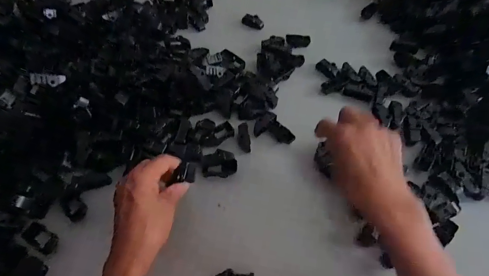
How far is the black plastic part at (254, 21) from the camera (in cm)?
56.0
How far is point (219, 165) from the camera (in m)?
0.393
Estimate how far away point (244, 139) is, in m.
0.417
